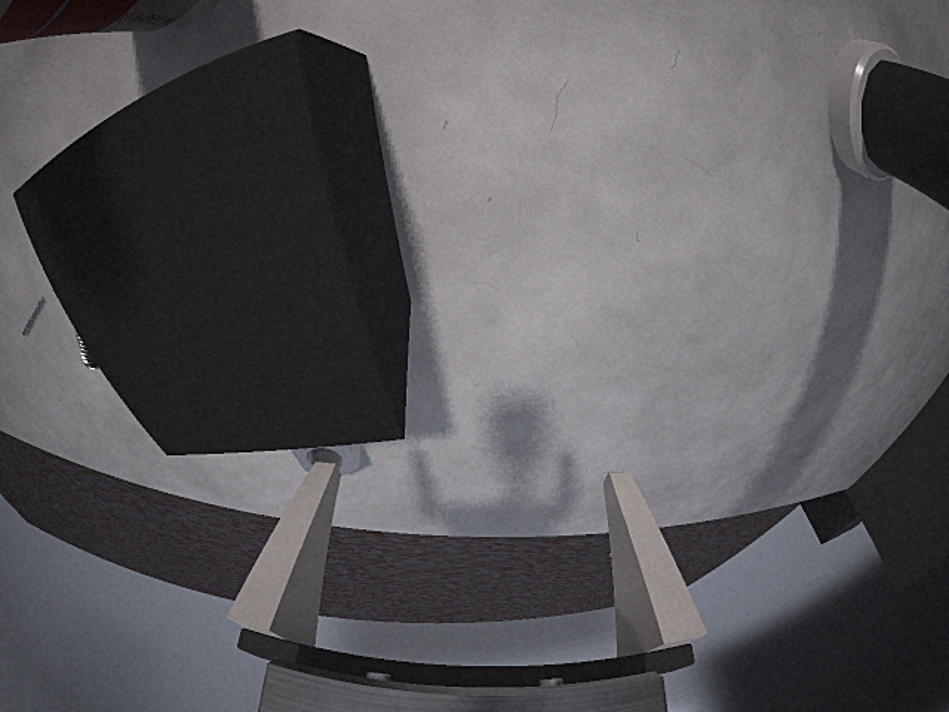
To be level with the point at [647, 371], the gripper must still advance 11 cm.
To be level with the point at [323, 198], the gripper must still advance 1 cm.
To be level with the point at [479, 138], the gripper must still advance 10 cm.
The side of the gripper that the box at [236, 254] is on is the left.
